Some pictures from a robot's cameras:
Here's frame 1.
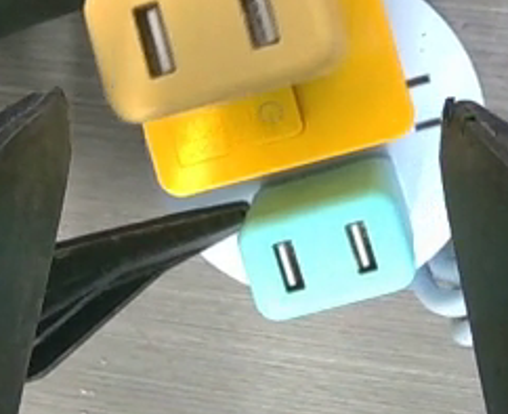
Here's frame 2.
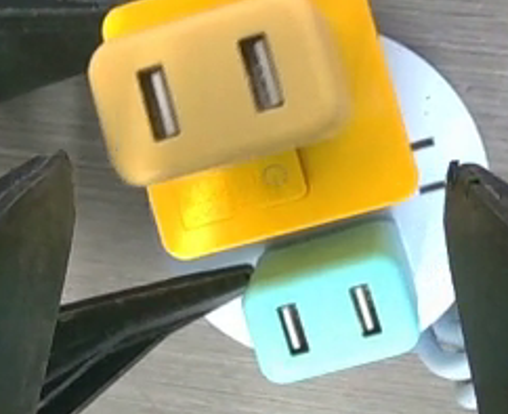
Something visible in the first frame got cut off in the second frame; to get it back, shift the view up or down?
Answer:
Down
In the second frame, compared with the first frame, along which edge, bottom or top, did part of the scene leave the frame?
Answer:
Bottom
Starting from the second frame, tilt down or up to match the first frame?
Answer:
Down
